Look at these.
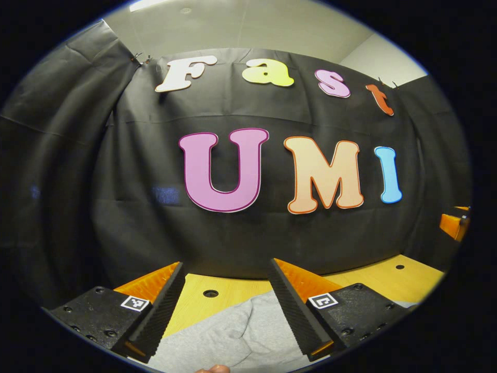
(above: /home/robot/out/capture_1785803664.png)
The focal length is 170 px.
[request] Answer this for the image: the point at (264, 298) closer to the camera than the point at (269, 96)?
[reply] Yep
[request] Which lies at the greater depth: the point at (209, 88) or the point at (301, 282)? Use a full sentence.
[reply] Of the point at (209, 88) and the point at (301, 282), the one farther from the camera is the point at (209, 88).
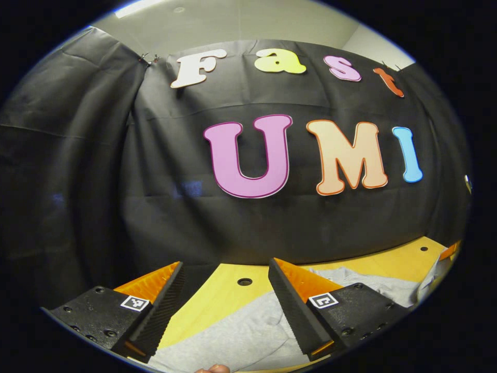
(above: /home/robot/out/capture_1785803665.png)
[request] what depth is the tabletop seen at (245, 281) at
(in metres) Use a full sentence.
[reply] From the lens, the tabletop seen at (245, 281) is about 0.491 meters away.
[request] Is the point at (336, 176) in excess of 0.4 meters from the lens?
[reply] Yep
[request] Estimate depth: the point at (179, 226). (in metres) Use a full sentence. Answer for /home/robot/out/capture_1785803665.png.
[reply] The range from the camera to the point at (179, 226) is 0.619 meters.
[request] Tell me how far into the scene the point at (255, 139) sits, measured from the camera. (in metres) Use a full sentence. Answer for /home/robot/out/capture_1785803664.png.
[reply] Measured from the camera, the point at (255, 139) is 0.532 meters away.
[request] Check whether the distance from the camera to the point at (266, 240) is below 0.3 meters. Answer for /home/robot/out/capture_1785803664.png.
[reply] Nope
